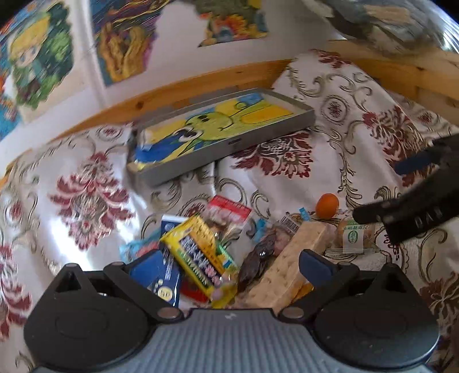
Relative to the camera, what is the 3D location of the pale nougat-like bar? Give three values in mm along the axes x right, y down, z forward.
[48, 81, 191]
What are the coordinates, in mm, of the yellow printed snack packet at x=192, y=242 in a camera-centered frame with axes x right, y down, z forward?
[-46, 51, 241]
